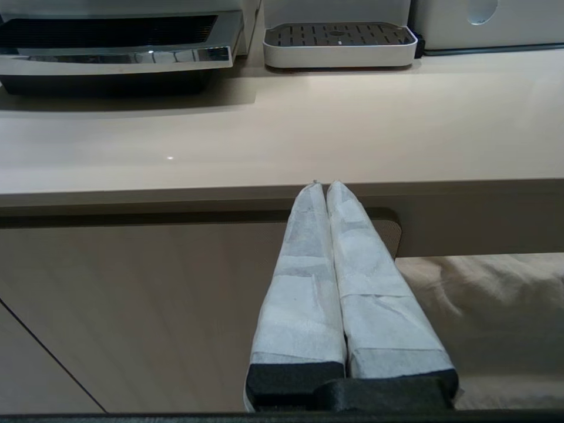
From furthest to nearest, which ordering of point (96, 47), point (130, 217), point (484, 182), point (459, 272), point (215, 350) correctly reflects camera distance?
point (459, 272)
point (215, 350)
point (96, 47)
point (130, 217)
point (484, 182)

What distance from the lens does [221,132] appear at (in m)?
0.37

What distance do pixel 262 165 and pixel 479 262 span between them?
0.48m

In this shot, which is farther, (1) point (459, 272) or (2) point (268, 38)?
(1) point (459, 272)

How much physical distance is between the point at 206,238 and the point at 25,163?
0.571ft

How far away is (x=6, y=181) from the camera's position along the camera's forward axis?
1.060 ft

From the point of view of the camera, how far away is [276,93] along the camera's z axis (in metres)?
0.43

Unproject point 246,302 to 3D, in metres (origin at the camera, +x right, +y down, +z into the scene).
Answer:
(-0.037, 0.097, 0.403)

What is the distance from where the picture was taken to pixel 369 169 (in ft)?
1.04

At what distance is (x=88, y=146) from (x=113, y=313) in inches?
7.14

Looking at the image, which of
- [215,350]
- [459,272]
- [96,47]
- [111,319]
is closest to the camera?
[96,47]

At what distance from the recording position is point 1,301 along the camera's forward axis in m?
0.41

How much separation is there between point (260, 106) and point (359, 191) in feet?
0.53

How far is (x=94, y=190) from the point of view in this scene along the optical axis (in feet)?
1.02

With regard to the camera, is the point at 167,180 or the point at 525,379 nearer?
the point at 167,180

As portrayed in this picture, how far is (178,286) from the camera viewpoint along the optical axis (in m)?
0.38

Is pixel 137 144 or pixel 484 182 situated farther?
pixel 137 144

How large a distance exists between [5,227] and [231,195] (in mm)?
201

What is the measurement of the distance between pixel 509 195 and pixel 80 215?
367mm

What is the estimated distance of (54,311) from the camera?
16.35 inches

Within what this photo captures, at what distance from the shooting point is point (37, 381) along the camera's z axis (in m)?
0.53

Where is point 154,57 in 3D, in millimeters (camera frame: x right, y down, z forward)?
(-123, -148, 371)

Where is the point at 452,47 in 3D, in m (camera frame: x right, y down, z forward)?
(0.228, -0.219, 0.502)
